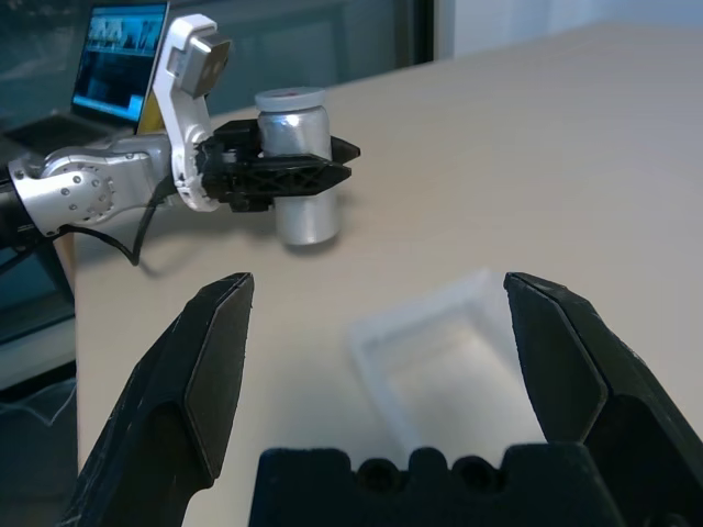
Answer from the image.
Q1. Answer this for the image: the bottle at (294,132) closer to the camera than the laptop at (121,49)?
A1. Yes

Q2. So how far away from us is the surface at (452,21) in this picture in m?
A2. 1.549

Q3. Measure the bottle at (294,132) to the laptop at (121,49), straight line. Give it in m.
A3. 0.569

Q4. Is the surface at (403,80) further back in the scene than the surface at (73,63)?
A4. No

